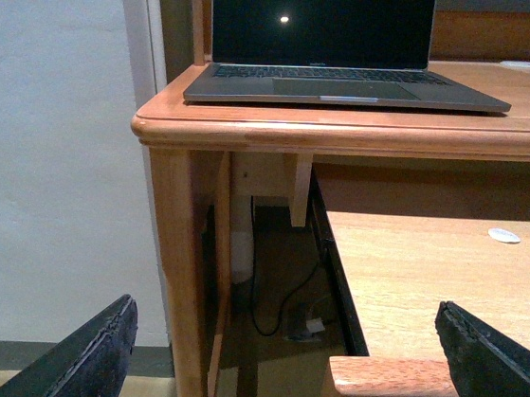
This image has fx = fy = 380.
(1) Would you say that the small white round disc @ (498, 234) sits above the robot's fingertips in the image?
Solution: yes
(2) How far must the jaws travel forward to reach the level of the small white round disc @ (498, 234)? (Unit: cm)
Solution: 20.8
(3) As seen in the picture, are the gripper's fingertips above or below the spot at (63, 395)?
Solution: above
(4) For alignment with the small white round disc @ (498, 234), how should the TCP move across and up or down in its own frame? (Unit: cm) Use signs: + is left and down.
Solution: (-20.8, 9.7)
